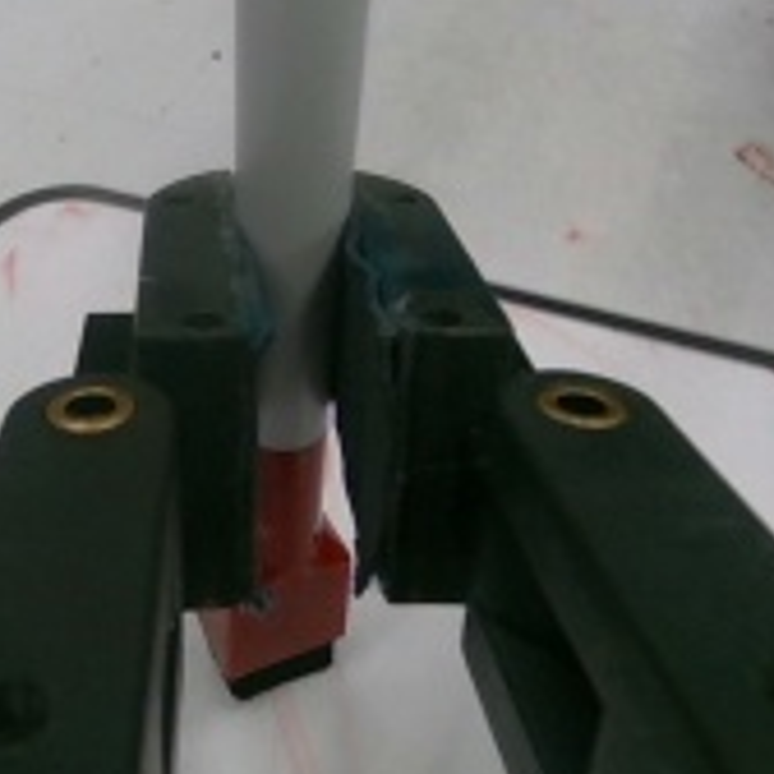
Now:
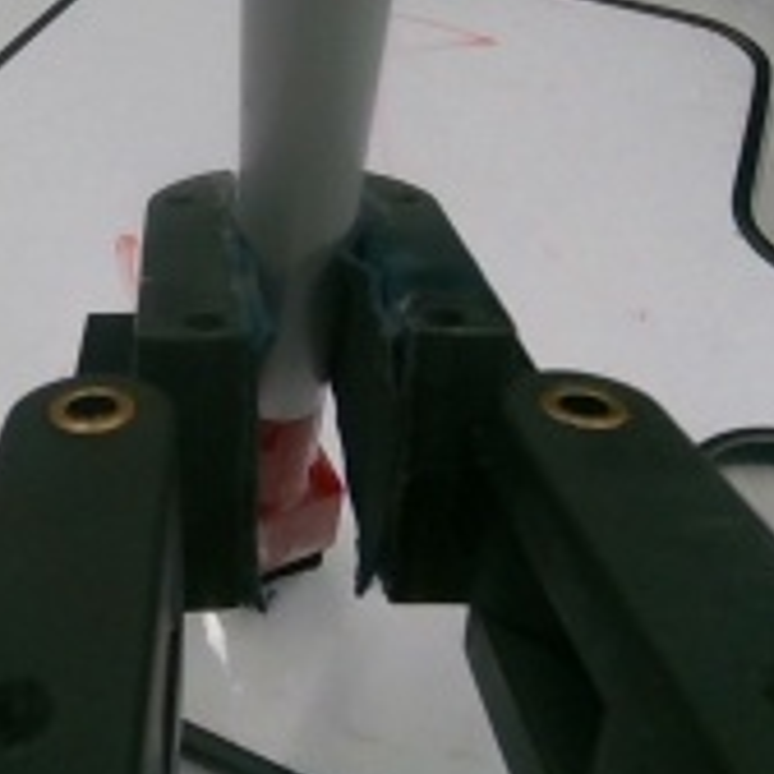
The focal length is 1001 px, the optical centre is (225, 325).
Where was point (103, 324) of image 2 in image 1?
on the gripper
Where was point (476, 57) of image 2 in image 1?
hidden
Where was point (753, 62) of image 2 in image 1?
out of view
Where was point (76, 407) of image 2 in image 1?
on the gripper
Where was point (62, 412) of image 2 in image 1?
on the gripper
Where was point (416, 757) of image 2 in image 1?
out of view
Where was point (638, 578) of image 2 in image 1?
on the gripper
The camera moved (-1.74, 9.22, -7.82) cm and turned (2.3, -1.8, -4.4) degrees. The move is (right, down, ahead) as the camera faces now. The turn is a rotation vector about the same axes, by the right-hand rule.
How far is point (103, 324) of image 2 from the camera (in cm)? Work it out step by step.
In image 1: it moves with the camera, so can't triangulate
Depth by eye ≈ 9.9 cm
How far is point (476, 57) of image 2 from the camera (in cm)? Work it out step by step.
In image 1: hidden, so can't triangulate
Depth by eye ≈ 22.8 cm
